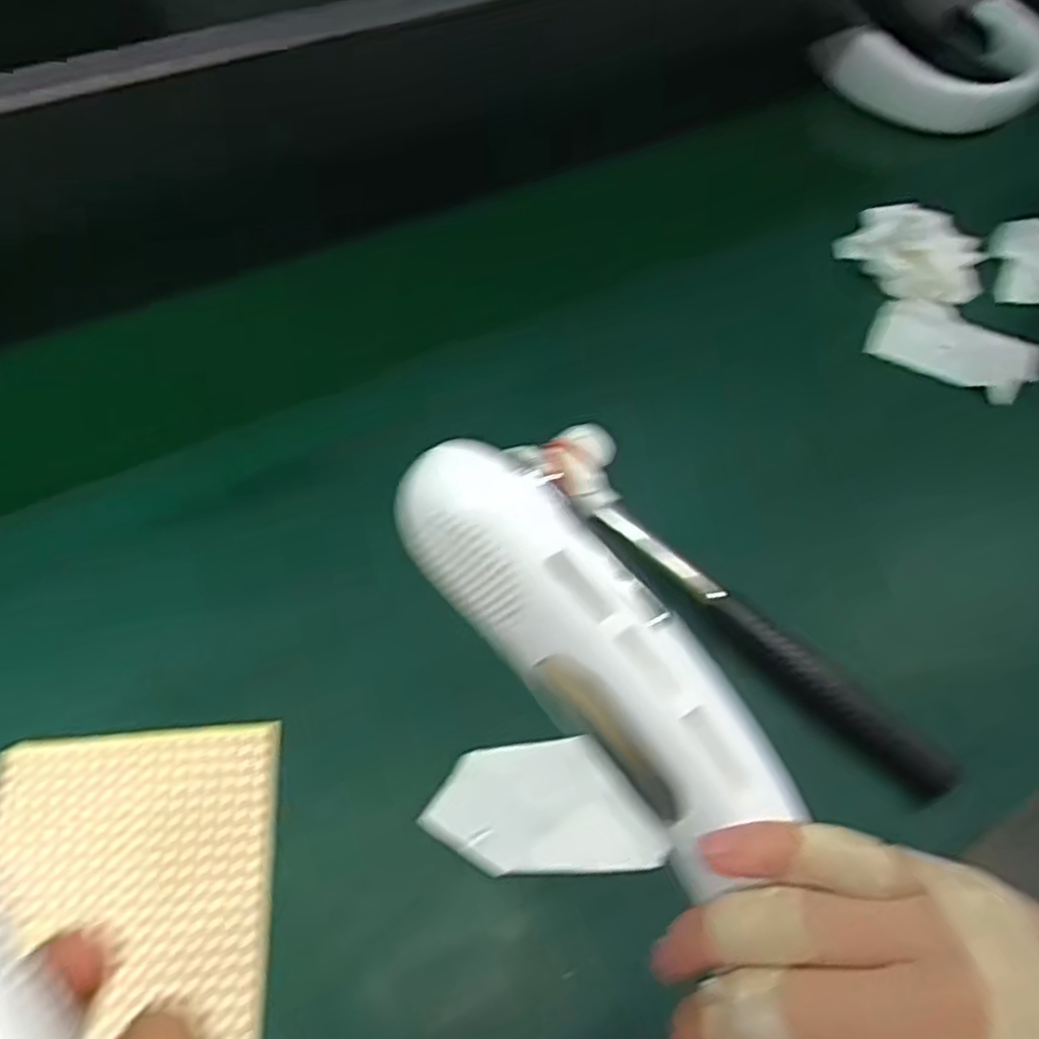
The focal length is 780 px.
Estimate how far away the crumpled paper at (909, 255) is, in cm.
55.9
